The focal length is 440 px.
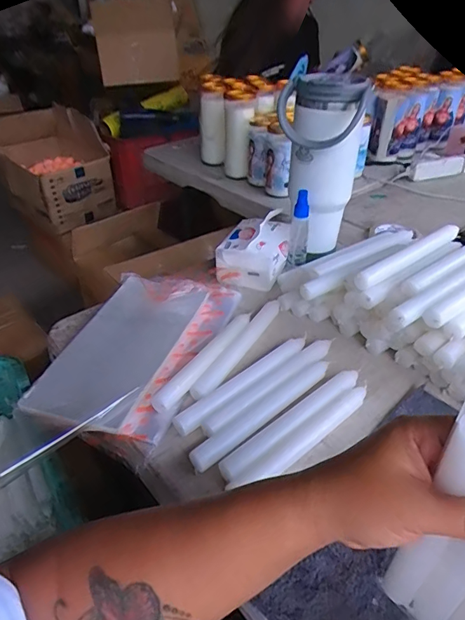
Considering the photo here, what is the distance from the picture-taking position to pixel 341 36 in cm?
175.6

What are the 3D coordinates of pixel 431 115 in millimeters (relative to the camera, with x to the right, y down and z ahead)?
(532, -520, 1176)

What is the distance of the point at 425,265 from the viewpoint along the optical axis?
53.3 cm

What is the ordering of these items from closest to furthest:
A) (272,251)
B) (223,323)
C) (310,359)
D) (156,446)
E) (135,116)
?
1. (156,446)
2. (310,359)
3. (223,323)
4. (272,251)
5. (135,116)

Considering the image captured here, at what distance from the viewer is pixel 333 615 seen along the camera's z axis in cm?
32.3

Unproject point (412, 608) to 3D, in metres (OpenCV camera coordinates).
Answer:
(0.126, 0.210, 0.309)

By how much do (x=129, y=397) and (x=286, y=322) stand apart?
0.820 feet

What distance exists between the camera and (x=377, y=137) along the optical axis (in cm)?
110.7

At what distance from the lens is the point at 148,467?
431 mm

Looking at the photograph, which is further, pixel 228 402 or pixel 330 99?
pixel 330 99

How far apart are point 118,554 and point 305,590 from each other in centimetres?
15.7

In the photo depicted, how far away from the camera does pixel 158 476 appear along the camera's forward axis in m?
0.425

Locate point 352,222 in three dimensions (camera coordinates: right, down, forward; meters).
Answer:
(0.237, -0.172, 0.867)

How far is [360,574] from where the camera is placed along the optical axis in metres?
0.346

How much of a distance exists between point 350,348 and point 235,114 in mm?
655

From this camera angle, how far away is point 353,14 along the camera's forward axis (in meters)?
1.730

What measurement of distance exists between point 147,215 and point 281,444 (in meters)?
1.097

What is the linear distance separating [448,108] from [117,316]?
1.085 meters

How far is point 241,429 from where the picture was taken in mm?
448

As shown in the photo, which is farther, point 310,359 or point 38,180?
point 38,180

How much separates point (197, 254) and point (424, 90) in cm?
70.0

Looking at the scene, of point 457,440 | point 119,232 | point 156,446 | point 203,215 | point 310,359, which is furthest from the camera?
point 203,215

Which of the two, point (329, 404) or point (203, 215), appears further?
point (203, 215)
